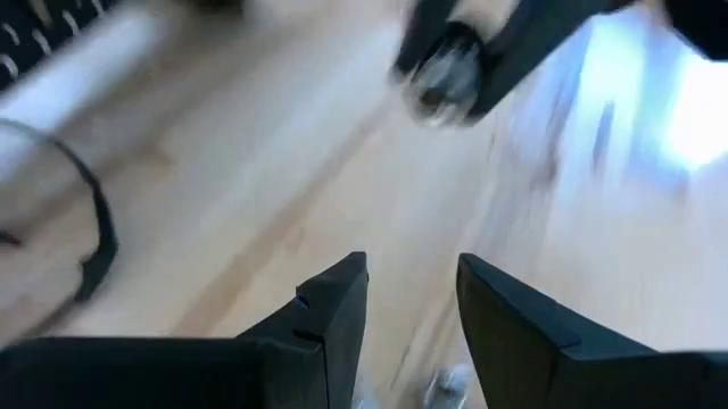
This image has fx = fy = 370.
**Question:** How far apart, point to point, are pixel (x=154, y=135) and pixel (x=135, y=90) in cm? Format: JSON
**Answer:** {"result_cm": 5.1}

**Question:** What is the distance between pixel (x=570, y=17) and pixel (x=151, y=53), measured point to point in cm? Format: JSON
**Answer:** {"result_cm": 30.4}

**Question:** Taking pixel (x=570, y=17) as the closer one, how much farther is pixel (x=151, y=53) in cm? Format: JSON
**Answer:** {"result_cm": 19.6}

